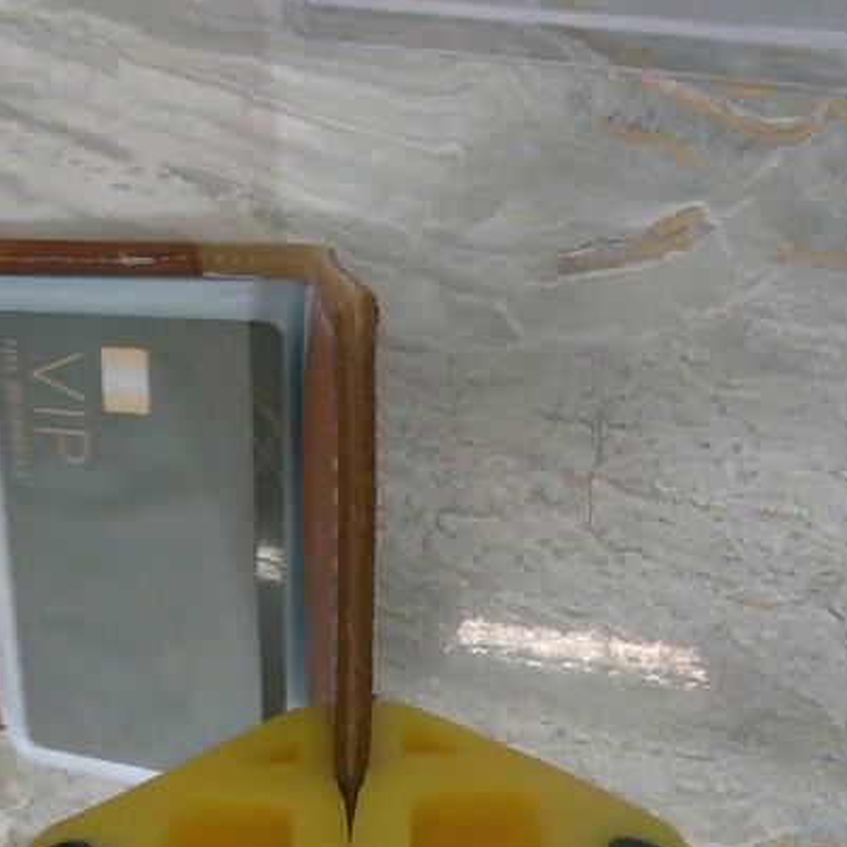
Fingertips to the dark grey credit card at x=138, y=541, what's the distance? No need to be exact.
Approximately 68 millimeters
